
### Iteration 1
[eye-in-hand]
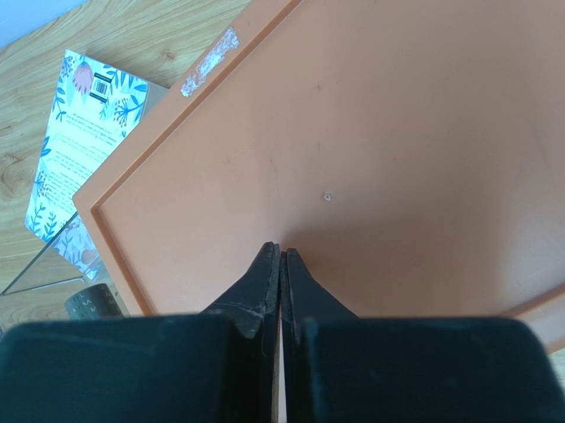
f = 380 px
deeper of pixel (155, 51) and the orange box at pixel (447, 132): pixel (155, 51)
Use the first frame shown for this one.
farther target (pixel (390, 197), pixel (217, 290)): pixel (217, 290)

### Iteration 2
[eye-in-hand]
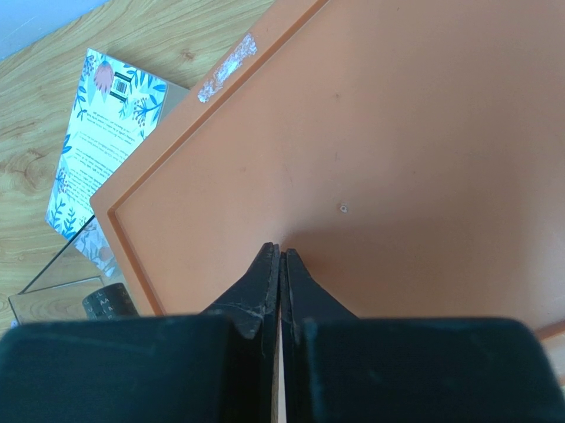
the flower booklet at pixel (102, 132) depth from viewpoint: 38.0 centimetres
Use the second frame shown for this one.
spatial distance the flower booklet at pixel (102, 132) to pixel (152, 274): 24.8 centimetres

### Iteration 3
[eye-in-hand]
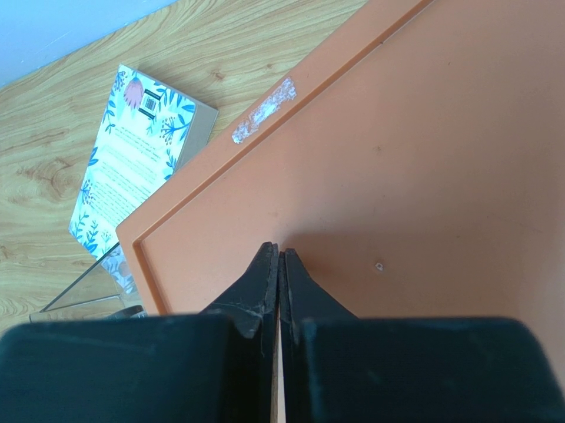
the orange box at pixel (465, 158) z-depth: 12.0 centimetres
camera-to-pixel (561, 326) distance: 10.8 centimetres
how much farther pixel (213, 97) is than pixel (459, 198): 23.6 centimetres
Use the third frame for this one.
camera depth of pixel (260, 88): 33.1 centimetres

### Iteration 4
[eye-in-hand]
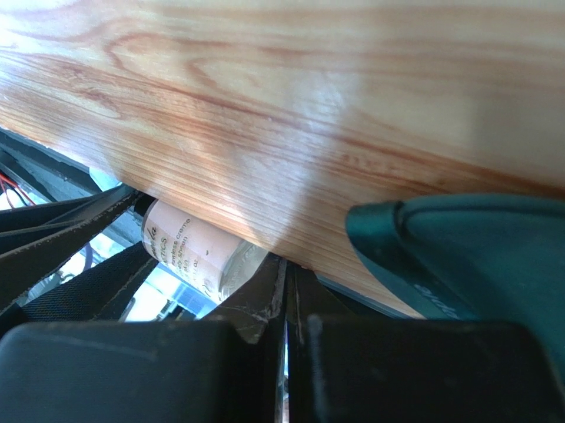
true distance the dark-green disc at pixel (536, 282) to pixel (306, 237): 5.8 centimetres
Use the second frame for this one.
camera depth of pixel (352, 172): 14.0 centimetres
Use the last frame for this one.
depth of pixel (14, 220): 16.8 centimetres
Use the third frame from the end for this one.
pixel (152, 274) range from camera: 18.9 centimetres
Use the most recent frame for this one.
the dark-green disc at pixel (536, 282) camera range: 4.6 centimetres
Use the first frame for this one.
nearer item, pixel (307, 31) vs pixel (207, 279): pixel (307, 31)
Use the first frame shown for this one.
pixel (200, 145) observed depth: 16.8 centimetres
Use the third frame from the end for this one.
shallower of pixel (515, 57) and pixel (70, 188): pixel (515, 57)
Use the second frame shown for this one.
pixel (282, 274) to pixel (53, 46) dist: 47.9 centimetres
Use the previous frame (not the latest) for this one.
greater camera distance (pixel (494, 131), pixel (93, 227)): pixel (93, 227)
